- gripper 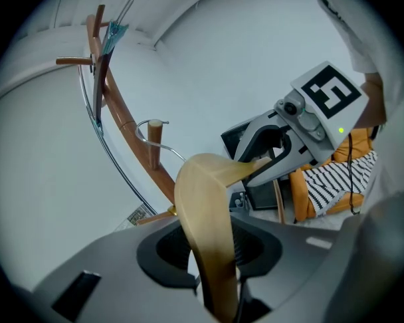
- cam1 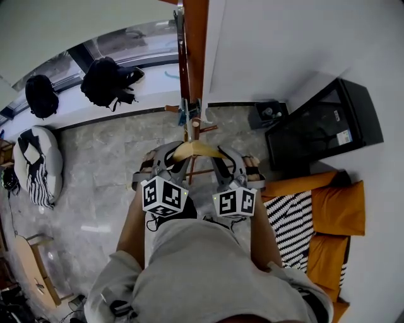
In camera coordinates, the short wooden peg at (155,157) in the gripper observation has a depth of 14 centimeters.
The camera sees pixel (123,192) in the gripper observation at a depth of 67 centimeters.
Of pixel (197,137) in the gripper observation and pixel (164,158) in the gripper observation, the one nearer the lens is pixel (164,158) in the gripper observation.
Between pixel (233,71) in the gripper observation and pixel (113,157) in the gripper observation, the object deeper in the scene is pixel (233,71) in the gripper observation.
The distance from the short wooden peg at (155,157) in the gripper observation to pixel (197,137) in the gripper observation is 104 centimeters.
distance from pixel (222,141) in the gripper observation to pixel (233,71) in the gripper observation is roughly 83 centimeters
